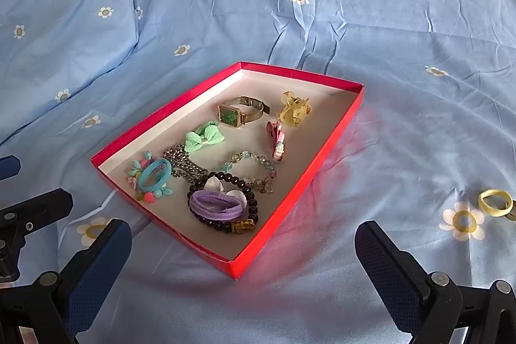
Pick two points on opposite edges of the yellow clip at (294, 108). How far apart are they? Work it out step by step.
Physical size ≈ 3.8 cm
Edge pixels: (286, 126), (299, 97)
Apparent size = √((299 - 286)² + (126 - 97)²) = 32 px
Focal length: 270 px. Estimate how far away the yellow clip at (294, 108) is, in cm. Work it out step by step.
Distance from the camera = focal length · physical size / apparent size = 270 · 3.8 / 32 = 32.1 cm
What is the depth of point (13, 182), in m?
0.347
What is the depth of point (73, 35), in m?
0.643
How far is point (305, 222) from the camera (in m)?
0.200
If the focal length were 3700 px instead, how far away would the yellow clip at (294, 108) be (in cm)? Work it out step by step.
Distance from the camera = focal length · physical size / apparent size = 3700 · 3.8 / 32 = 439.4 cm
